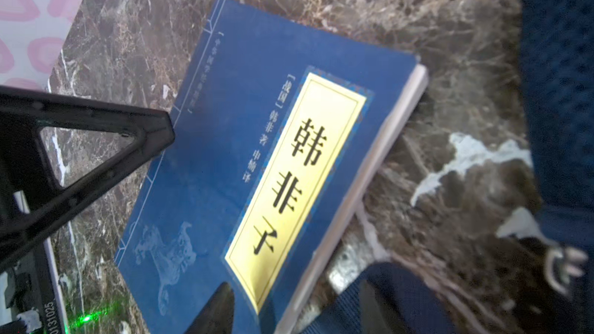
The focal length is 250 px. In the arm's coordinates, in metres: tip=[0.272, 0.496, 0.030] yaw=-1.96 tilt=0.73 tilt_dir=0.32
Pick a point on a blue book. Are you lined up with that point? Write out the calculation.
Blue book: at (295, 102)
Spot straight below the gripper: (296, 273)
Gap right in the picture ≈ -0.004 m
Gap up in the picture ≈ 0.064 m
Picture right, in the arm's axes = (cos(yaw), sin(yaw)) = (cos(-1.96), sin(-1.96)) = (-0.379, -0.925)
Picture up, in the arm's axes = (-sin(yaw), cos(yaw)) = (0.925, -0.379)
Move = gap right · picture right + gap up · picture up = -0.004 · (-0.379, -0.925) + 0.064 · (0.925, -0.379) = (0.061, -0.021) m
Target = tip + move = (0.272, 0.496) + (0.061, -0.021) = (0.333, 0.475) m
Distance to move = √(0.061² + (-0.021)²) = 0.065 m
Lined up (within 0.02 m)? 0.065 ≥ 0.02, so no
